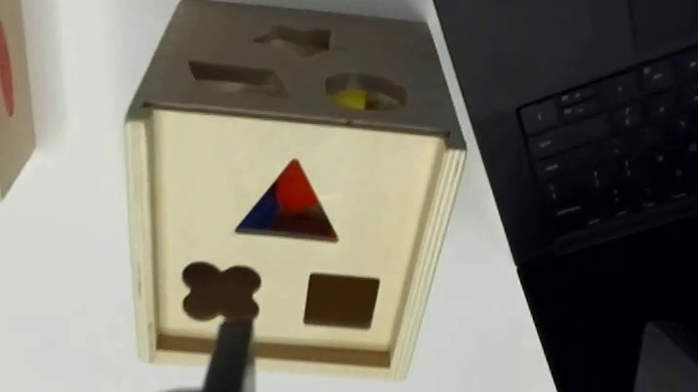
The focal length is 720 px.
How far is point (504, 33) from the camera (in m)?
0.385
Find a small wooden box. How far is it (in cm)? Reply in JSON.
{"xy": [289, 98], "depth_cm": 29.1}
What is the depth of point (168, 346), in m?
0.354
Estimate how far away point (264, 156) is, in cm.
28.9
